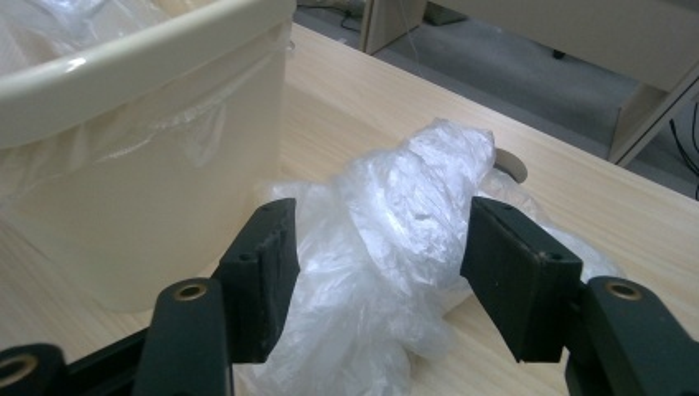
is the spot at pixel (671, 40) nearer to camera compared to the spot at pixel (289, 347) no
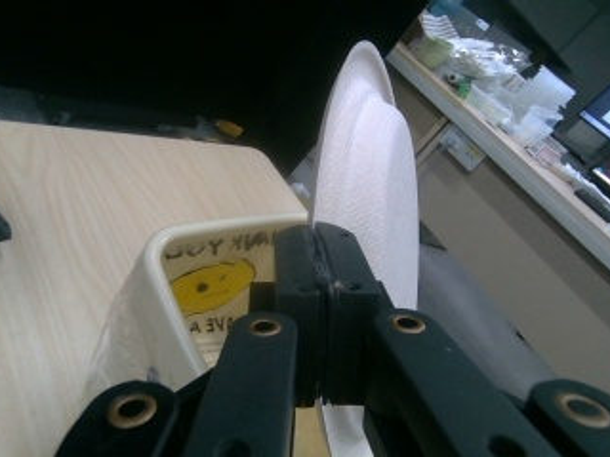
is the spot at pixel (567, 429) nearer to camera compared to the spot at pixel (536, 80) yes
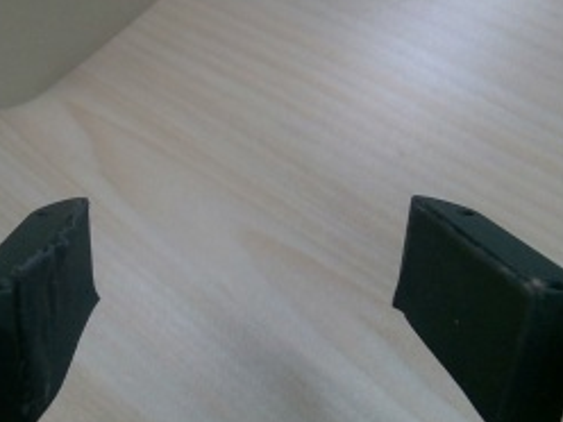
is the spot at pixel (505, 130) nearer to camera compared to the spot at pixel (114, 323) no
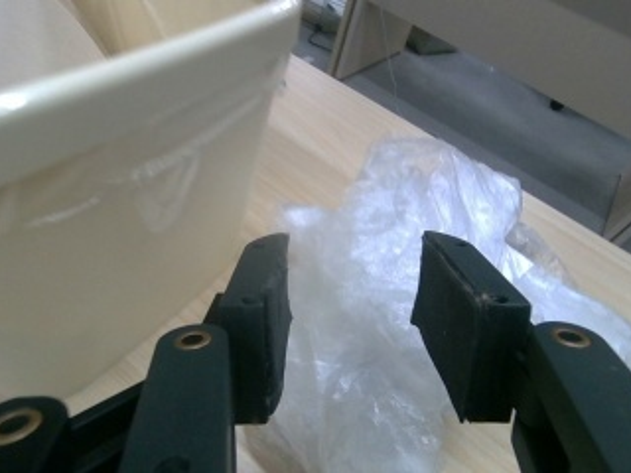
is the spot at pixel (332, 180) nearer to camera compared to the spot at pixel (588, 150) yes
